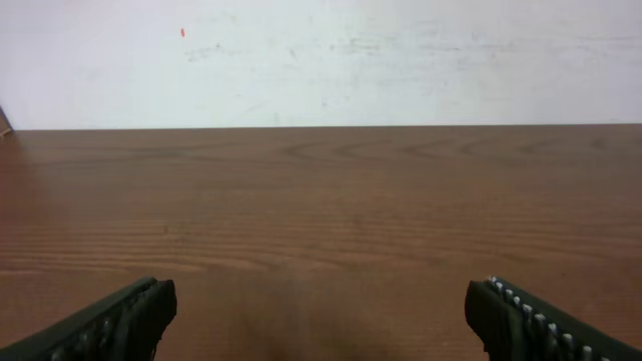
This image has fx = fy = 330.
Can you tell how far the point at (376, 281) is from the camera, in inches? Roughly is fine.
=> 12 inches
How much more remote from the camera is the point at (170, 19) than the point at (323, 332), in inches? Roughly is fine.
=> 10 inches
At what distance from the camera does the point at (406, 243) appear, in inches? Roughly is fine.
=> 14 inches
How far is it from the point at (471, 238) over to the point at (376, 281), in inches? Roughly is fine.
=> 5 inches
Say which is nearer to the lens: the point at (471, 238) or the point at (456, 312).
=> the point at (456, 312)
